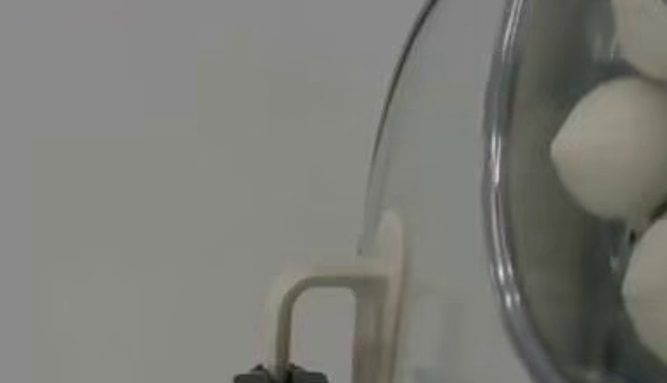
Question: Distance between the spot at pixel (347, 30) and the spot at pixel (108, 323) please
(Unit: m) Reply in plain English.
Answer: Roughly 0.384 meters.

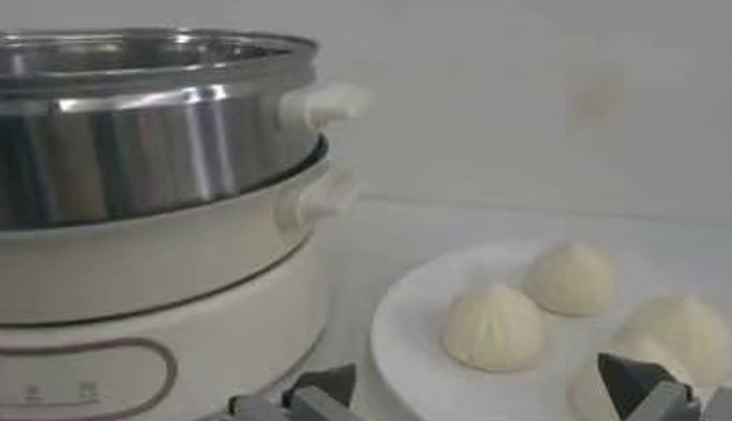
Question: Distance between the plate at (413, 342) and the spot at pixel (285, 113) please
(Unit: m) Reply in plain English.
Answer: Roughly 0.195 meters.

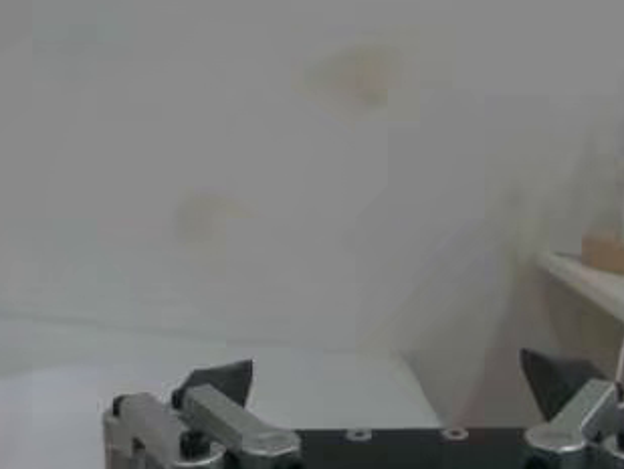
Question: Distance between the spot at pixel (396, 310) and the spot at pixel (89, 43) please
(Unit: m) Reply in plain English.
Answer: Roughly 0.454 meters.

